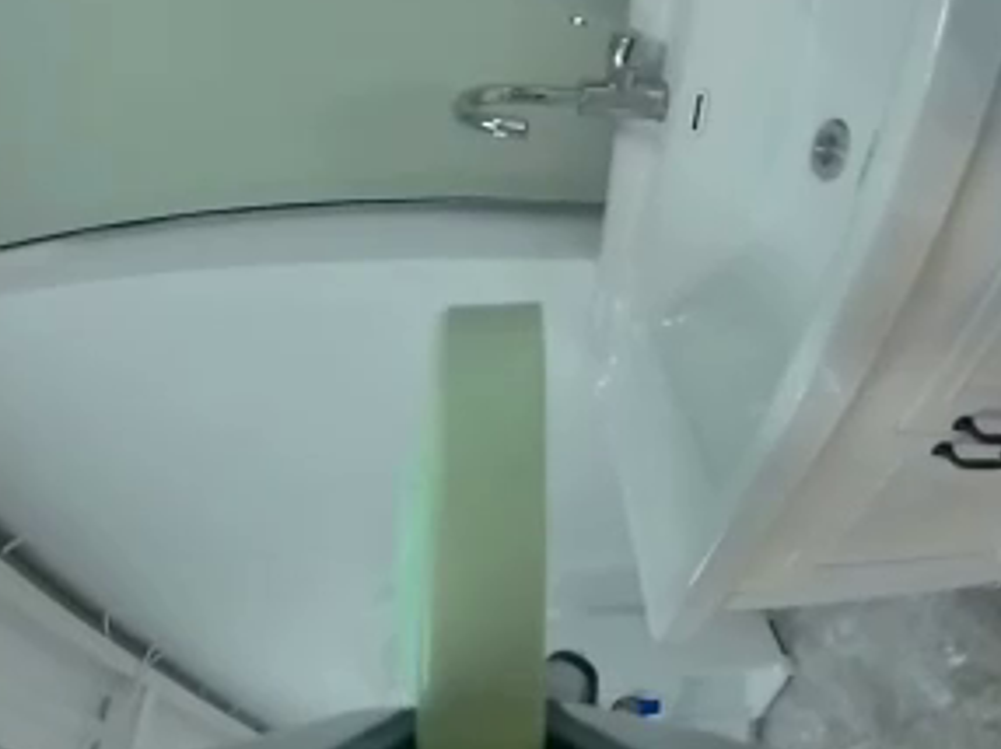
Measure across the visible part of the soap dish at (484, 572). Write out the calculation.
Real size: about 2.3 cm
Edges: (418, 628), (544, 628)
Apparent size = 544 - 418 = 126 px
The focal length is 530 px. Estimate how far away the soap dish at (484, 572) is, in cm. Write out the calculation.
Distance = focal length * real size / apparent size = 530 * 2.3 / 126 = 9.7 cm
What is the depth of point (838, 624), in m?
1.297
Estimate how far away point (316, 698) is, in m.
2.972
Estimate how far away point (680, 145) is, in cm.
55.4
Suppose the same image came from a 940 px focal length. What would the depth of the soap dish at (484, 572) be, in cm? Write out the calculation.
Distance = focal length * real size / apparent size = 940 * 2.3 / 126 = 17.2 cm
